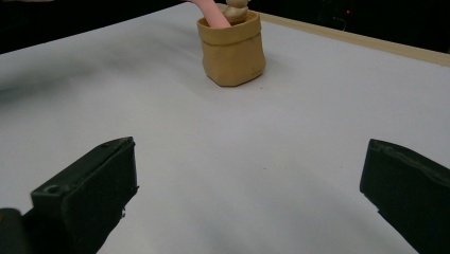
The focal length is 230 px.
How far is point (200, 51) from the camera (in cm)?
39.7
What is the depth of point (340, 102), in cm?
25.8
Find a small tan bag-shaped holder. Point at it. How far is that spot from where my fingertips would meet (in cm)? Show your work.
Where the fingertips would meet: at (242, 140), depth: about 11.2 cm
Small tan bag-shaped holder: at (231, 44), depth: about 26.6 cm
Ahead = object depth - fingertip depth = 26.6 - 11.2 = 15.4 cm
Right of the fingertips: about 0.0 cm
Down from the fingertips: about -10.1 cm
Total distance = sqrt(ahead^2 + right^2 + down^2) = sqrt(15.4^2 + 0.0^2 + (-10.1)^2) = 18.4 cm
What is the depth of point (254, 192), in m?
0.184
